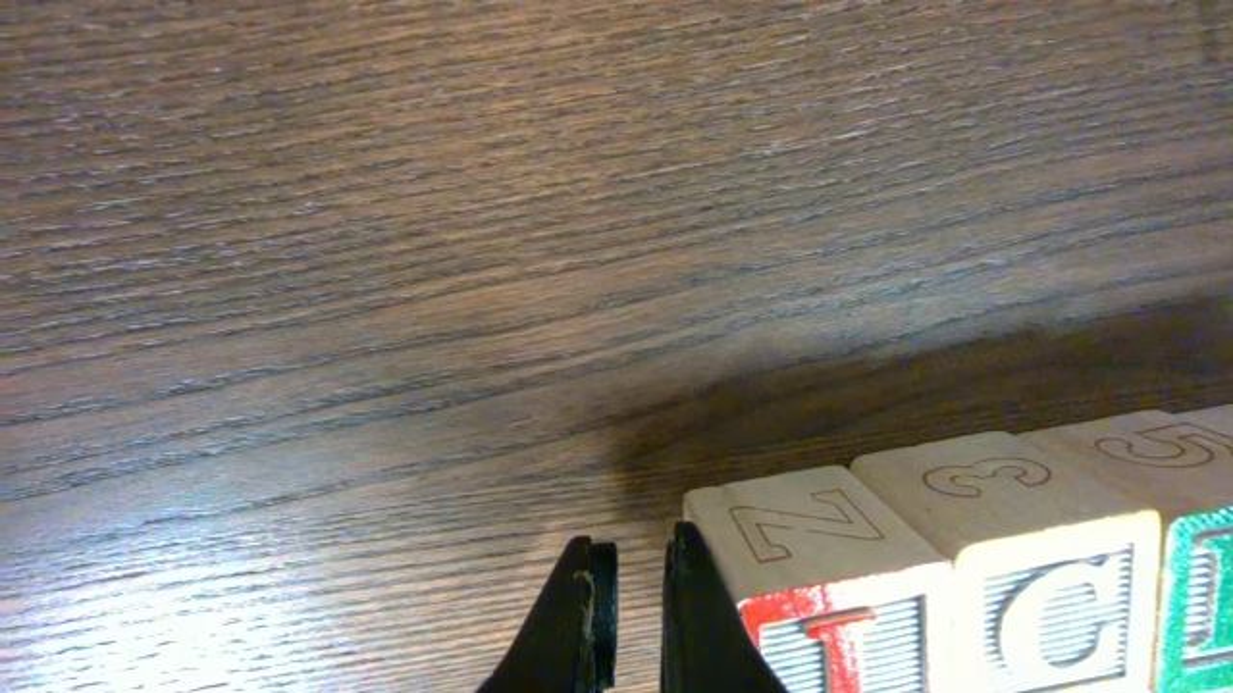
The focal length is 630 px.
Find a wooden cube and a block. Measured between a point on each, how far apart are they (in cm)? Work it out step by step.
Wooden cube: at (1158, 453), depth ≈ 9.6 cm
Block: at (837, 578), depth ≈ 7.8 cm
Offset across the image ≈ 5.8 cm
Depth offset = 9.6 − 7.8 = 1.8 cm
Straight-line distance = √(offset across the image² + depth offset²) = √(5.8² + 1.8²) = 6.1 cm
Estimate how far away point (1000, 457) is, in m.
0.101
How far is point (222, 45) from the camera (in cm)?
8.6
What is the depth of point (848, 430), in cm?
10.9
